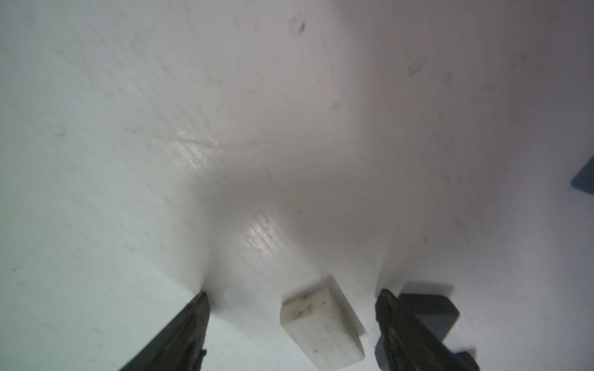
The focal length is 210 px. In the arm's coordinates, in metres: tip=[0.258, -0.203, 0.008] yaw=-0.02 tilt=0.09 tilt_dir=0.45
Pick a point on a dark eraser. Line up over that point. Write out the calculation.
Dark eraser: pixel (431, 312)
Spot straight below the gripper: (294, 300)
Offset right in the picture: about 0.061 m
Offset up in the picture: about -0.003 m
Picture right, in the arm's axes = (cos(yaw), sin(yaw)) = (cos(-0.02), sin(-0.02)) = (1.000, -0.020)
Picture up, in the arm's axes = (-sin(yaw), cos(yaw)) = (0.020, 1.000)
Move = offset right * picture right + offset up * picture up = 0.061 * (1.000, -0.020) + (-0.003) * (0.020, 1.000) = (0.061, -0.004) m
New position = tip + move = (0.258, -0.203) + (0.061, -0.004) = (0.319, -0.207) m
Length of the move = sqrt(0.061^2 + (-0.004)^2) = 0.061 m
Lined up before moving (within 0.02 m)? 0.061 >= 0.02, so no
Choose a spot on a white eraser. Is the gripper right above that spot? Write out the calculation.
White eraser: pixel (321, 327)
Spot straight below the gripper: (294, 300)
Offset right in the picture: about 0.012 m
Offset up in the picture: about -0.008 m
Picture right, in the arm's axes = (cos(yaw), sin(yaw)) = (cos(-0.02), sin(-0.02)) = (1.000, -0.020)
Picture up, in the arm's axes = (-sin(yaw), cos(yaw)) = (0.020, 1.000)
Move = offset right * picture right + offset up * picture up = 0.012 * (1.000, -0.020) + (-0.008) * (0.020, 1.000) = (0.012, -0.008) m
New position = tip + move = (0.258, -0.203) + (0.012, -0.008) = (0.270, -0.211) m
Length of the move = sqrt(0.012^2 + (-0.008)^2) = 0.014 m
Lined up (within 0.02 m)? 0.014 < 0.02, so yes
